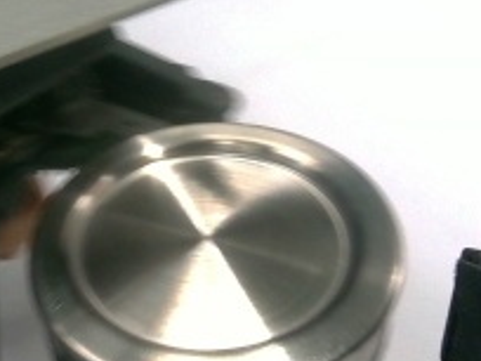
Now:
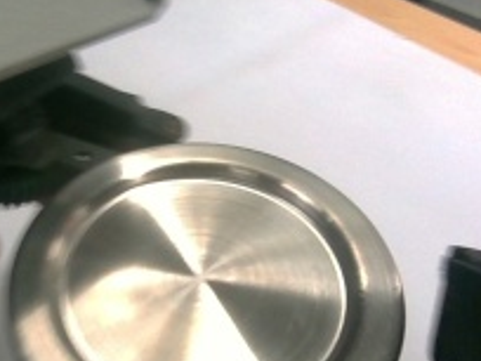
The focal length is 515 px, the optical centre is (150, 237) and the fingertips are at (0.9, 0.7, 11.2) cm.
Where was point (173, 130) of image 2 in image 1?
[220, 102]
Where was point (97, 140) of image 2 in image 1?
[148, 110]
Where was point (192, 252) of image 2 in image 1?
[201, 217]
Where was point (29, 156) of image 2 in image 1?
[76, 125]
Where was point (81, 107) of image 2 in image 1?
[133, 77]
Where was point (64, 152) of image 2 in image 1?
[111, 121]
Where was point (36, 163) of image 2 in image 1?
[82, 132]
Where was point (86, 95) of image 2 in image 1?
[137, 66]
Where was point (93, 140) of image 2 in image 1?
[143, 110]
